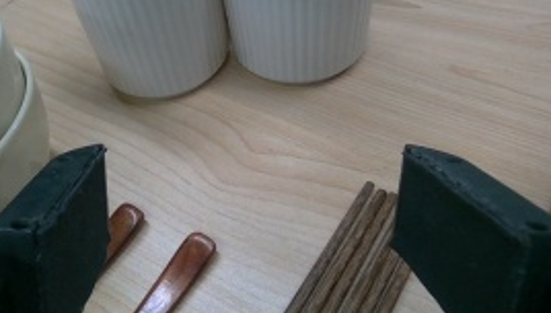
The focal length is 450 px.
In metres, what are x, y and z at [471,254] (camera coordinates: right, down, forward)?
(0.032, 0.016, 0.079)

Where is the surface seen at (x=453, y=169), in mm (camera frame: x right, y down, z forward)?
(31, 2, 84)

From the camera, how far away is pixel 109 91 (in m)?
0.282

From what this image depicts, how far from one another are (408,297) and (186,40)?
167 mm

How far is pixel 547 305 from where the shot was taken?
2.84 inches

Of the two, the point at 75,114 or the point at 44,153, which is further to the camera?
the point at 75,114

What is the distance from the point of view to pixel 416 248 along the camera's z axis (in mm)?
95

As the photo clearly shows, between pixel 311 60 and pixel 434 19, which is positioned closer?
pixel 311 60

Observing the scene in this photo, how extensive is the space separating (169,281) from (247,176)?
6.8 cm

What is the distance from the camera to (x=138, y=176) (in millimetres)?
237

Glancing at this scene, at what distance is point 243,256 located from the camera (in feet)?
0.674

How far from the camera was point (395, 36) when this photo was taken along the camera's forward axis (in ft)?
0.977

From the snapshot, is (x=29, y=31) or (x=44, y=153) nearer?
(x=44, y=153)

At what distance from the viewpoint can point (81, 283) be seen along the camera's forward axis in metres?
0.077

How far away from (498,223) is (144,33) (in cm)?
20.1

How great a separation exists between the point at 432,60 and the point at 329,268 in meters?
0.151

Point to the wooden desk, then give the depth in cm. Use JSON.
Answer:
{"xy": [445, 93], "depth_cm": 26.3}

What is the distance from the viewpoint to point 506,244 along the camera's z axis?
7.2 cm
